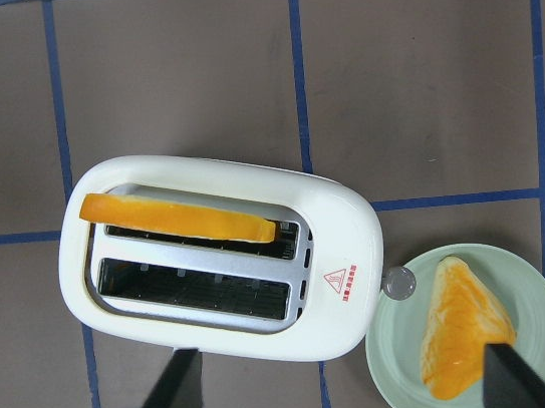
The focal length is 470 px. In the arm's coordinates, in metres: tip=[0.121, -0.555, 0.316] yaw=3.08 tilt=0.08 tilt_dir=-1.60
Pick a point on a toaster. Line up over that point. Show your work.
Toaster: at (294, 297)
Where the gripper would land: (323, 266)
Gap right in the image ~ -0.020 m
Gap up in the image ~ -0.021 m
Image right, in the arm's axes = (cos(yaw), sin(yaw)) = (cos(3.08), sin(3.08)) = (-0.998, 0.062)
Image up, in the arm's axes = (-sin(yaw), cos(yaw)) = (-0.062, -0.998)
Move = gap right * image right + gap up * image up = -0.020 * (-0.998, 0.062) + (-0.021) * (-0.062, -0.998) = (0.021, 0.020) m
Target = tip + move = (0.121, -0.555) + (0.021, 0.020) = (0.142, -0.535) m
Length of the move = sqrt(0.021**2 + 0.020**2) = 0.029 m
Already lined up (within 0.02 m)? 0.029 >= 0.02, so no
